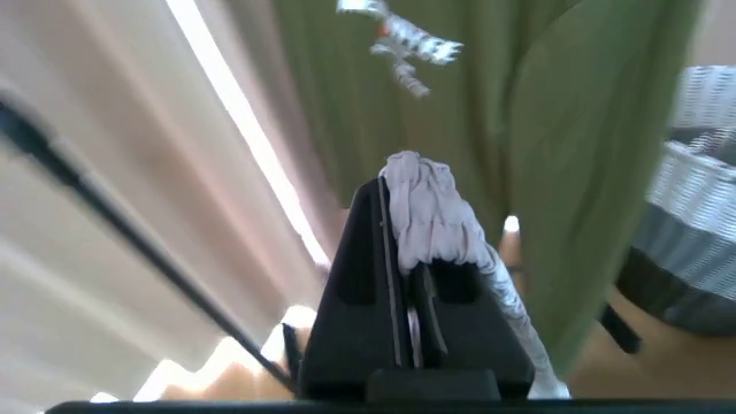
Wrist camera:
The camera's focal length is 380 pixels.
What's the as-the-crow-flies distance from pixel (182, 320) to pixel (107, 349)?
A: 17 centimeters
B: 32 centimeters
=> A
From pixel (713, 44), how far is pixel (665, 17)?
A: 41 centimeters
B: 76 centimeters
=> B
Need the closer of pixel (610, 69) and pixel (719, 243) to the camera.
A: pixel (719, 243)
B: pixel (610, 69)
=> B
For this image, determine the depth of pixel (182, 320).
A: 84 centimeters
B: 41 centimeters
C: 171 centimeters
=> A
